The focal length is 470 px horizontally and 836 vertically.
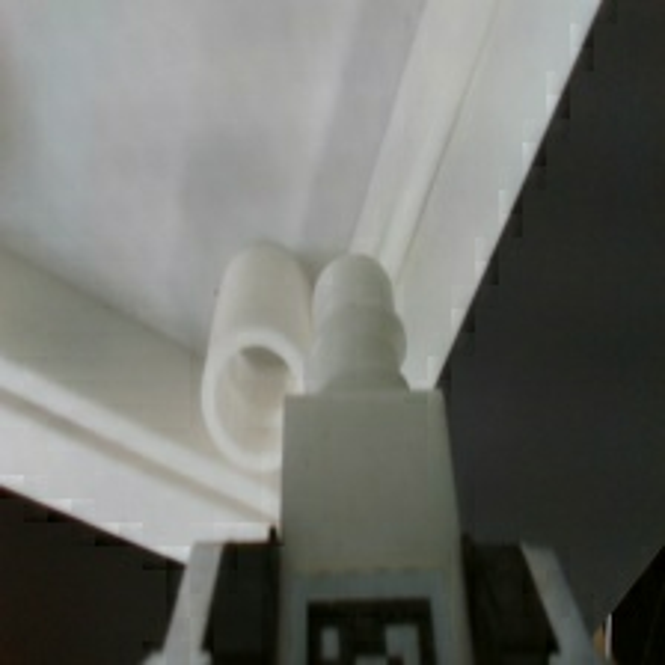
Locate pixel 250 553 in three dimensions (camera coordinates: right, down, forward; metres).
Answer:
(-0.013, 0.019, 0.071)

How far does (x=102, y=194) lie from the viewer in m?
0.144

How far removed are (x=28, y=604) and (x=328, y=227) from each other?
0.176 m

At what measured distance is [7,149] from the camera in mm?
138

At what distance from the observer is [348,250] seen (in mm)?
152

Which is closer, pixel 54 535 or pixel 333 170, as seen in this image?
pixel 333 170

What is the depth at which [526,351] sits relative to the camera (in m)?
0.172

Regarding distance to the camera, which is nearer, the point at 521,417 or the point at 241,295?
the point at 241,295

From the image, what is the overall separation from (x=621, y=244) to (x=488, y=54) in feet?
0.271

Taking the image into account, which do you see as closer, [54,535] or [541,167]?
[541,167]

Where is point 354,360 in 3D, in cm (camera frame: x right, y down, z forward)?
(0.3, 0.3, 8.3)

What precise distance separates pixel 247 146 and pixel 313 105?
0.021 m

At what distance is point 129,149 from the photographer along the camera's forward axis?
0.139 metres

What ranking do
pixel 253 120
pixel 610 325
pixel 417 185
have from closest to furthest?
pixel 417 185
pixel 253 120
pixel 610 325

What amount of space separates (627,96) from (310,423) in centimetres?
11.9

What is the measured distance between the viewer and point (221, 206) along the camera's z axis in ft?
0.479

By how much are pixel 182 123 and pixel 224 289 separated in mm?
30

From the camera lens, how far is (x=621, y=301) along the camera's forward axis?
165mm

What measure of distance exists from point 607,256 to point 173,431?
0.146m

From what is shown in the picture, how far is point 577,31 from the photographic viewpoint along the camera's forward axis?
10.3 cm

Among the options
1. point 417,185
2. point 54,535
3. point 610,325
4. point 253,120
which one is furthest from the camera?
point 54,535

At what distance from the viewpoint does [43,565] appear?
0.204 metres

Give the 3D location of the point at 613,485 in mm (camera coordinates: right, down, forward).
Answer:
(116, 37, 198)
